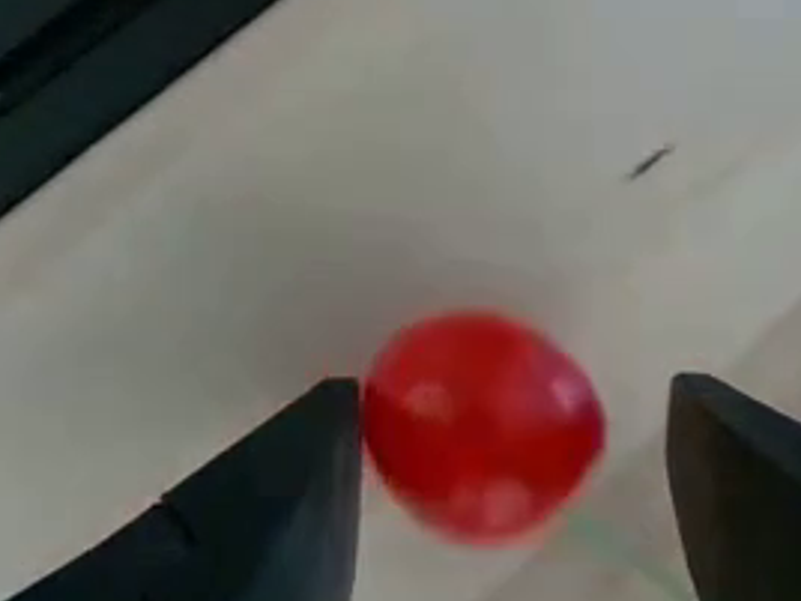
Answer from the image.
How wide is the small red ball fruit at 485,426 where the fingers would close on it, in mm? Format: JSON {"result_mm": 26}
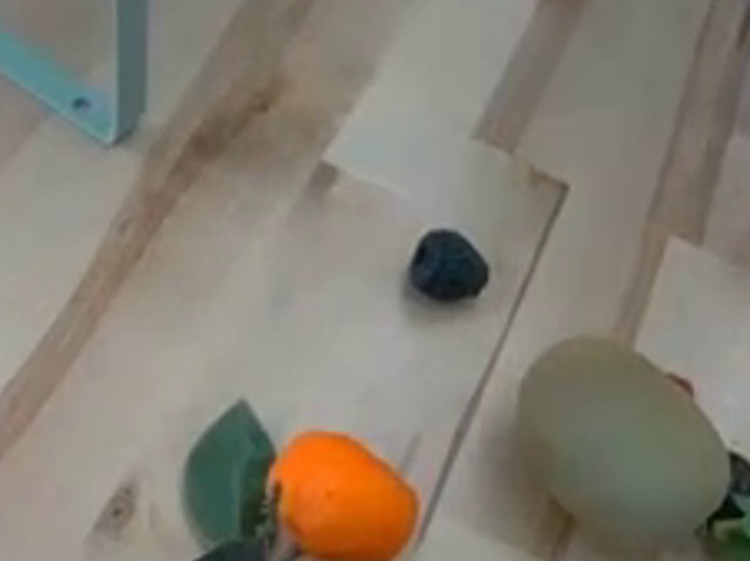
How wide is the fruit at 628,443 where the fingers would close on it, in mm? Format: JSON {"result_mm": 72}
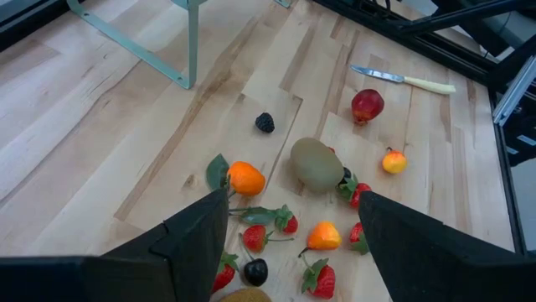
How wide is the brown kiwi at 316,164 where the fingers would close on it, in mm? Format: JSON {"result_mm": 72}
